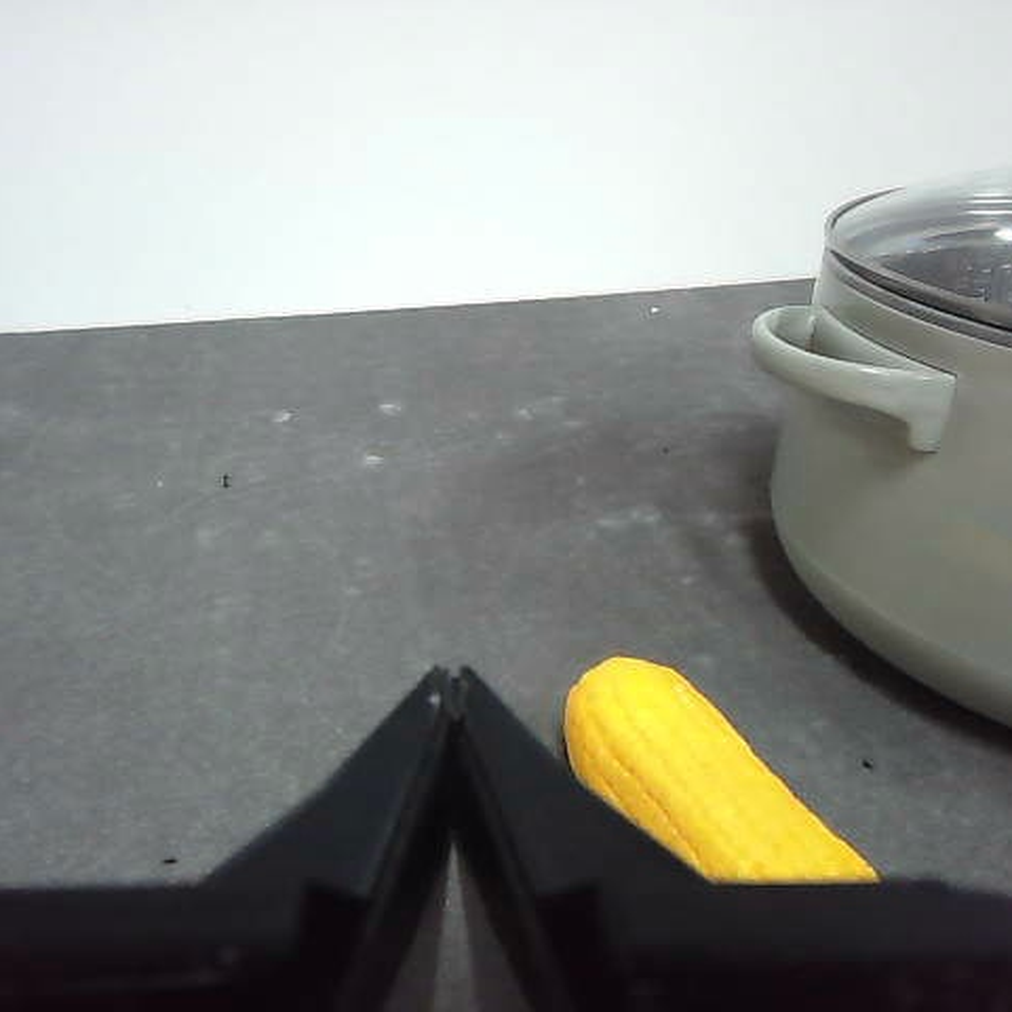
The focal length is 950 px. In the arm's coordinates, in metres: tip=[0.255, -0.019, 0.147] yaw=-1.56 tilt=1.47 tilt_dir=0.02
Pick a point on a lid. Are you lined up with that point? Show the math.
Lid: at (1004, 247)
Spot straight below the gripper: below the image
Error right in the image ≈ 0.230 m
Error up in the image ≈ 0.303 m
Image right, in the arm's axes = (cos(yaw), sin(yaw)) = (cos(-1.56), sin(-1.56)) = (0.011, -1.000)
Image up, in the arm's axes = (-sin(yaw), cos(yaw)) = (1.000, 0.011)
Move = error right × image right + error up × image up = 0.230 × (0.011, -1.000) + 0.303 × (1.000, 0.011) = (0.306, -0.227) m
New position = tip + move = (0.255, -0.019) + (0.306, -0.227) = (0.561, -0.246) m
Length of the move = √(0.306² + (-0.227)²) = 0.381 m
Lined up (within 0.02 m)? 0.381 ≥ 0.02, so no
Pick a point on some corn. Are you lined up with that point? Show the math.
Corn: at (652, 747)
Spot straight below the gripper: below the image
Error right in the image ≈ 0.054 m
Error up in the image ≈ 0.100 m
Image right, in the arm's axes = (cos(yaw), sin(yaw)) = (cos(-1.56), sin(-1.56)) = (0.011, -1.000)
Image up, in the arm's axes = (-sin(yaw), cos(yaw)) = (1.000, 0.011)
Move = error right × image right + error up × image up = 0.054 × (0.011, -1.000) + 0.100 × (1.000, 0.011) = (0.101, -0.053) m
New position = tip + move = (0.255, -0.019) + (0.101, -0.053) = (0.356, -0.072) m
Length of the move = √(0.101² + (-0.053)²) = 0.114 m
Lined up (within 0.02 m)? 0.114 ≥ 0.02, so no
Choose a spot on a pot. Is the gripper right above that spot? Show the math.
Pot: at (943, 469)
Spot straight below the gripper: below the image
Error right in the image ≈ 0.146 m
Error up in the image ≈ 0.155 m
Image right, in the arm's axes = (cos(yaw), sin(yaw)) = (cos(-1.56), sin(-1.56)) = (0.011, -1.000)
Image up, in the arm's axes = (-sin(yaw), cos(yaw)) = (1.000, 0.011)
Move = error right × image right + error up × image up = 0.146 × (0.011, -1.000) + 0.155 × (1.000, 0.011) = (0.157, -0.144) m
New position = tip + move = (0.255, -0.019) + (0.157, -0.144) = (0.412, -0.163) m
Length of the move = √(0.157² + (-0.144)²) = 0.213 m
Lined up (within 0.02 m)? 0.213 ≥ 0.02, so no
